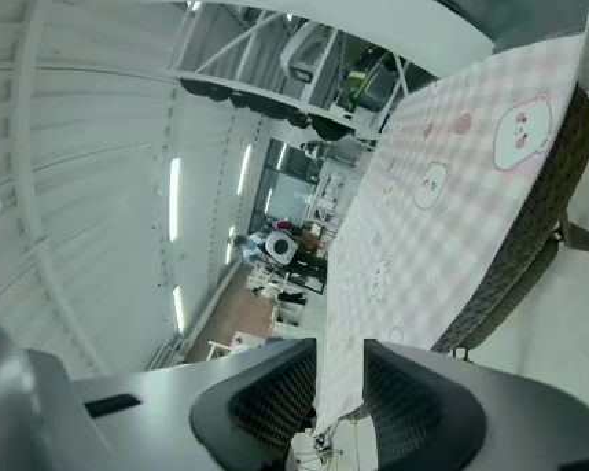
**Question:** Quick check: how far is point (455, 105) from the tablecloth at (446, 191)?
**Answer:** 16.7 cm

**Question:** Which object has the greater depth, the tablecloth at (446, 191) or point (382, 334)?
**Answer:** point (382, 334)

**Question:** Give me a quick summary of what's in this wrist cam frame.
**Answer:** A tilted fisheye view of a large indoor workspace, with two dark gripper fingers in front of a surface covered in pink and white checked cloth, and shelving and clutter in the background.

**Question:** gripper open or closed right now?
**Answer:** Open, with a gap between the fingers

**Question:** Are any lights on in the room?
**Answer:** Yes, several long strip lights are lit.

